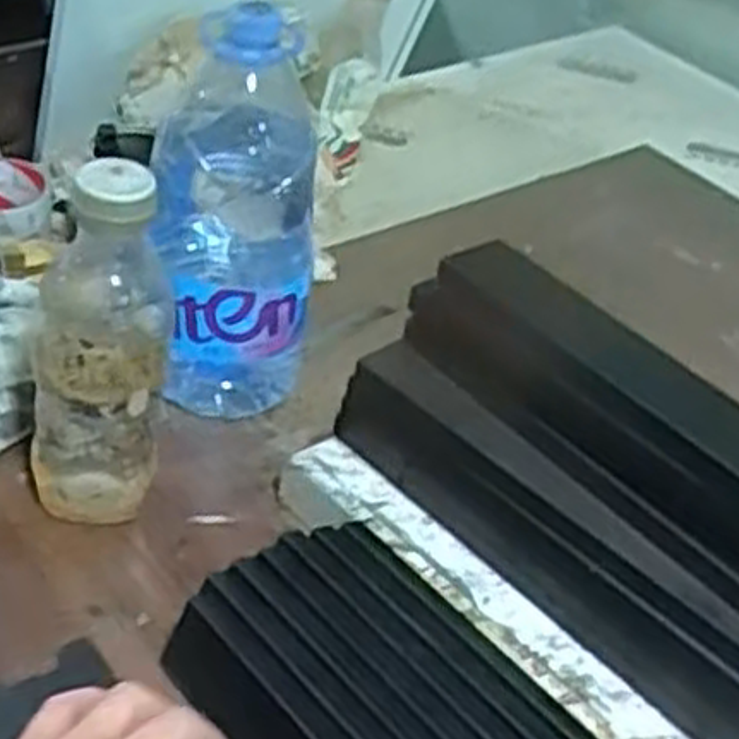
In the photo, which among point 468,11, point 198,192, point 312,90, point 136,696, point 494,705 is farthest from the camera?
point 468,11

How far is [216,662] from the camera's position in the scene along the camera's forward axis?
58.1cm

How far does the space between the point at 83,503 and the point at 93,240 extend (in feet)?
0.54

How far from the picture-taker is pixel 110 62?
3.015 ft

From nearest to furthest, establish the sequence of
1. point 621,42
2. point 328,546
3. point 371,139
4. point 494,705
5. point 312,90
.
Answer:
point 494,705, point 328,546, point 312,90, point 371,139, point 621,42

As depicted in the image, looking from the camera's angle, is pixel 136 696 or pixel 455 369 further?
pixel 455 369

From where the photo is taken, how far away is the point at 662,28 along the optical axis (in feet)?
4.01

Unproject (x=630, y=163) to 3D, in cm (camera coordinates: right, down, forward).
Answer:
(22.0, -17.5, 105.9)

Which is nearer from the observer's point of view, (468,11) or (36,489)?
(36,489)

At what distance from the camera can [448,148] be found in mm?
1100

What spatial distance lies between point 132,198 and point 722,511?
298 mm

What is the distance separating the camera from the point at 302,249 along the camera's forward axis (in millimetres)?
701

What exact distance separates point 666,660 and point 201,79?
392 millimetres

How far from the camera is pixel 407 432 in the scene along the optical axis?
2.128 ft

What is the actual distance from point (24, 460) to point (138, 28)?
0.36m

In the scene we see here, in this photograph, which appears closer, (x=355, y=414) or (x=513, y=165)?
(x=355, y=414)

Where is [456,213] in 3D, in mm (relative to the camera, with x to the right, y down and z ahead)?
(70, -127, 996)

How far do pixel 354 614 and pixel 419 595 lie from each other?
3.9 centimetres

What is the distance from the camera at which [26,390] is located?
2.335ft

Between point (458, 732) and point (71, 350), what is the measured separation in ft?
0.87

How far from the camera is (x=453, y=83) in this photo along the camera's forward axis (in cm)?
117.5

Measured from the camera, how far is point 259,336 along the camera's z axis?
0.73 m

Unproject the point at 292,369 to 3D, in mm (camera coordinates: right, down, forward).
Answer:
(-50, 0, 784)
